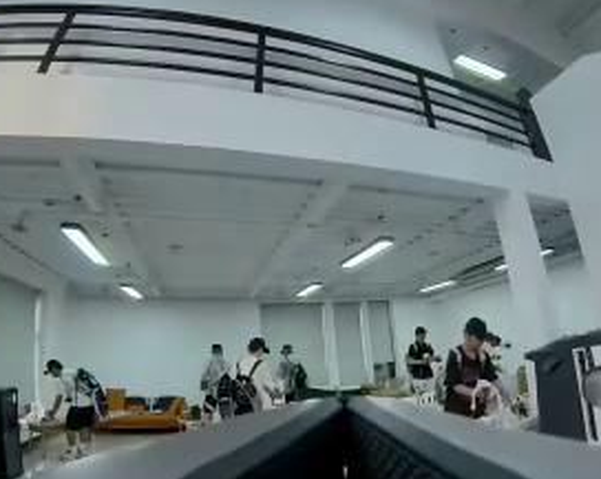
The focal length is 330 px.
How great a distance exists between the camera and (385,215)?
3349 millimetres

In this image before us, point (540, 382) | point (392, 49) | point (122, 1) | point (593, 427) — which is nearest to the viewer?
point (593, 427)

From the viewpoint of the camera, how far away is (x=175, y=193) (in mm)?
2742

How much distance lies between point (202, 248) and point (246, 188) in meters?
1.608

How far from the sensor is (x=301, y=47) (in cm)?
253.0

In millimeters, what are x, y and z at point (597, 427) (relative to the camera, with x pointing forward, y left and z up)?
(1335, -1666, -1104)

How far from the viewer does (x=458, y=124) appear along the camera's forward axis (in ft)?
9.035

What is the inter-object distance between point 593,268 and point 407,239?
2.122m

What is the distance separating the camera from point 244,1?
257.5 centimetres

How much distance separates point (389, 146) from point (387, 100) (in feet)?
2.324

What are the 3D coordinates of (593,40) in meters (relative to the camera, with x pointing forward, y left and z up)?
(3.828, -4.837, 3.349)

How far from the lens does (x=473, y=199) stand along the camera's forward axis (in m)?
3.029

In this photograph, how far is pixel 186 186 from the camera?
266.5 cm

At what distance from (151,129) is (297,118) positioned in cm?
88.1

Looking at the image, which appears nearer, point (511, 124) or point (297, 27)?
point (297, 27)

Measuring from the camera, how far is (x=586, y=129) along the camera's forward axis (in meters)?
2.395

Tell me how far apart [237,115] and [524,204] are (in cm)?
241.8

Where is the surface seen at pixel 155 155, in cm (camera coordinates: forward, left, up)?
(190.2, 87.3, 49.8)

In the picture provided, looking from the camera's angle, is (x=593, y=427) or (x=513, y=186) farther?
(x=513, y=186)

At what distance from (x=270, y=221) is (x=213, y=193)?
2.302 feet

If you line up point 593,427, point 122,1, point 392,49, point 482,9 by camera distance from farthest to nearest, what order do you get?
1. point 482,9
2. point 392,49
3. point 122,1
4. point 593,427

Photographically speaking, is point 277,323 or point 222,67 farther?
point 277,323

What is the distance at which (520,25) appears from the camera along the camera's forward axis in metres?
3.554
